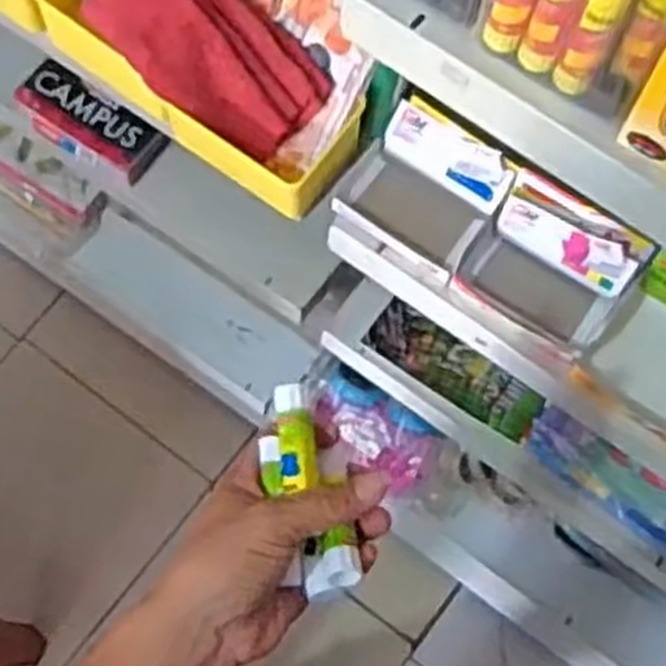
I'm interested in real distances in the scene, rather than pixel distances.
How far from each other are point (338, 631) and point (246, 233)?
2.111ft

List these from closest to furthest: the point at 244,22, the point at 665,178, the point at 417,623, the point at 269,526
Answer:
the point at 269,526, the point at 665,178, the point at 244,22, the point at 417,623

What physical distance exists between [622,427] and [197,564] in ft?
1.54

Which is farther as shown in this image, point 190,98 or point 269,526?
point 190,98

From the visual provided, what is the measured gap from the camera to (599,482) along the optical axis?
105.8cm

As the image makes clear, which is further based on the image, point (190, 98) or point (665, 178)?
point (190, 98)

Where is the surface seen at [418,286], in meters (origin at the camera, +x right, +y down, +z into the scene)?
(0.077, -0.040, 0.905)

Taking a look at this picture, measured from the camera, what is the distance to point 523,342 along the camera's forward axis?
2.899 ft

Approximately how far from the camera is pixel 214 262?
1.20 m

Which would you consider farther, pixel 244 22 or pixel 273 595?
pixel 244 22

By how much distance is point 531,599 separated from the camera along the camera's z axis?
1.31m

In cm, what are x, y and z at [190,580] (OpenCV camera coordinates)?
(-7.2, 12.5, 48.1)

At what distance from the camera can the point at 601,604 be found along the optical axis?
1306 mm

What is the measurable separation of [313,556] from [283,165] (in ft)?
1.49

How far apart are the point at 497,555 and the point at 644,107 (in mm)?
868

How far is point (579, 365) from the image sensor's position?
835 millimetres

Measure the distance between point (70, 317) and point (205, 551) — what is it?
1.15 meters

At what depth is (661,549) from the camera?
1.05 meters

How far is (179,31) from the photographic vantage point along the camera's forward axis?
85.3 cm

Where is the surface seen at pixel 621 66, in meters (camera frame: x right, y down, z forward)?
(0.163, -0.149, 0.584)

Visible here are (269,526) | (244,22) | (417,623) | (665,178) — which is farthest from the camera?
(417,623)

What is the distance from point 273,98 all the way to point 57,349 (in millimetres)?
827

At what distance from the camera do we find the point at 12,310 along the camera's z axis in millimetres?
1570
